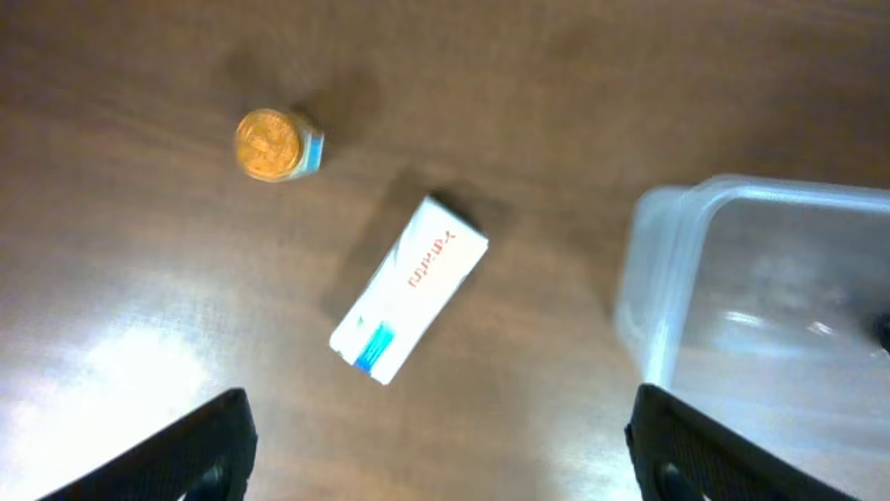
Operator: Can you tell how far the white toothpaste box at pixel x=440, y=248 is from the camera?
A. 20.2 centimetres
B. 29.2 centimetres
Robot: B. 29.2 centimetres
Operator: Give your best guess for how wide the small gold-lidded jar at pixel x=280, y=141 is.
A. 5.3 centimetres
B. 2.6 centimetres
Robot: A. 5.3 centimetres
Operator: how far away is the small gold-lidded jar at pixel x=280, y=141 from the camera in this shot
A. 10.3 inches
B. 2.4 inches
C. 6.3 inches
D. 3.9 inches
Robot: A. 10.3 inches
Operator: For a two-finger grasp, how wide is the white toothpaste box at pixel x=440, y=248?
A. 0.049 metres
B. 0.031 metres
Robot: A. 0.049 metres
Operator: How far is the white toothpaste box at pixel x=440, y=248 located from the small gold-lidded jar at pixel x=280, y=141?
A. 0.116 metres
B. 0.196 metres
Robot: A. 0.116 metres
